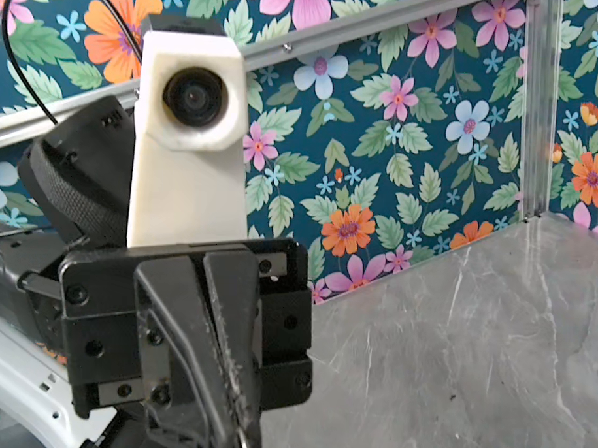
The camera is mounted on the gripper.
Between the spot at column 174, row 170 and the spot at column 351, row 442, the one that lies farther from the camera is the spot at column 351, row 442.
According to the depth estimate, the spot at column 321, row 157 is 741 millimeters from the camera.
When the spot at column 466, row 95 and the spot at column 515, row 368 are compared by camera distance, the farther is the spot at column 466, row 95.
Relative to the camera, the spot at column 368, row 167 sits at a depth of 774 millimeters.
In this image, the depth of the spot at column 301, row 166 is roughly 736 millimeters.
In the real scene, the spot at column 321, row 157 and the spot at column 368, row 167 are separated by 90 millimeters, point to point.
